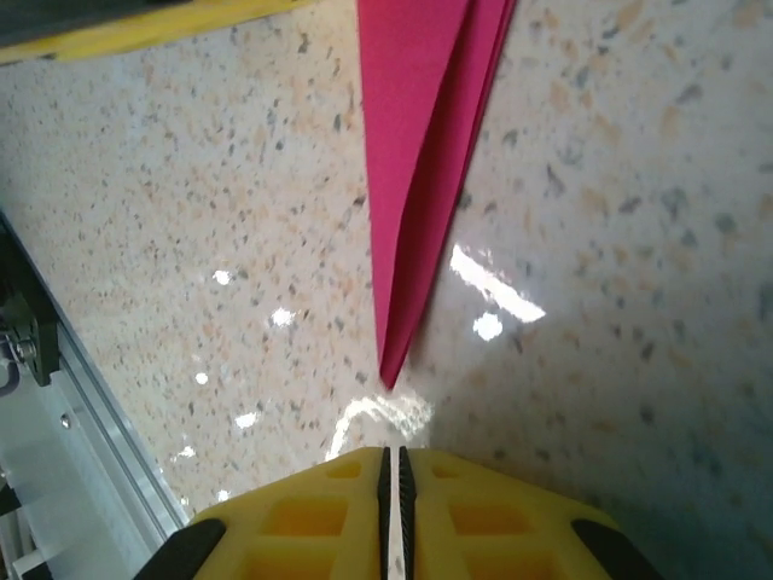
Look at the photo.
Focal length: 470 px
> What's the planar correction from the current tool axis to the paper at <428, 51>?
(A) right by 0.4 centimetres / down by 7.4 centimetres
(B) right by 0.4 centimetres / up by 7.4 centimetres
B
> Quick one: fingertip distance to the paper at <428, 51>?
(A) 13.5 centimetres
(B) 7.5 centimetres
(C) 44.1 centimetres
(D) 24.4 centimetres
B
